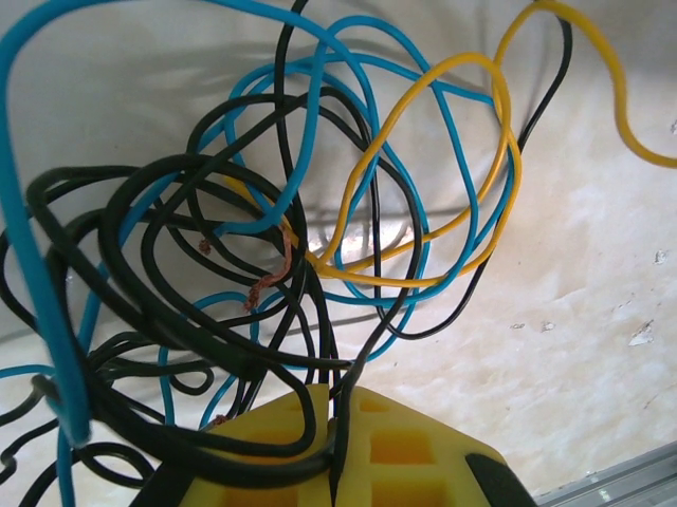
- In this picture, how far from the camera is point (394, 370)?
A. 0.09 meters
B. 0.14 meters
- B
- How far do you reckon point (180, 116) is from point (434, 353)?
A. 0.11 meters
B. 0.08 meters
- A
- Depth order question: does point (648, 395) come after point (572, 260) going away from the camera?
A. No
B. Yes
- B
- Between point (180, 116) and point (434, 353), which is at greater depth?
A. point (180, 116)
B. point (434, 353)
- B
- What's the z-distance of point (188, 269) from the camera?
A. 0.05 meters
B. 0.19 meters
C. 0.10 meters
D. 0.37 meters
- C
